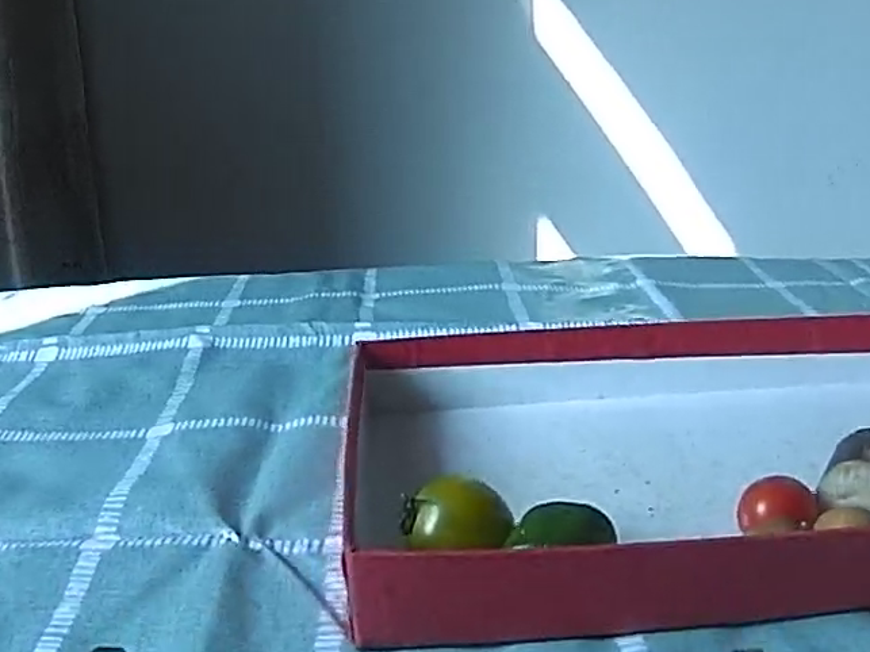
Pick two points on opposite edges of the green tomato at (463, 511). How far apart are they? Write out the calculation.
Actual span ≈ 3.3 cm
Endpoints: (402, 511), (509, 511)
Span in the image = 509 − 402 = 107 px
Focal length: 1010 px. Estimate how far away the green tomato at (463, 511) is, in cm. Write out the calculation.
Depth = focal length × actual span ÷ span in the image = 1010 × 3.3 ÷ 107 = 31.1 cm
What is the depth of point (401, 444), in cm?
42.2
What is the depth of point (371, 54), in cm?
119.3
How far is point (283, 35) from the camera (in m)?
1.21
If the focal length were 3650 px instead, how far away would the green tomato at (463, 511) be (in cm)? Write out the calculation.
Depth = focal length × actual span ÷ span in the image = 3650 × 3.3 ÷ 107 = 112.6 cm
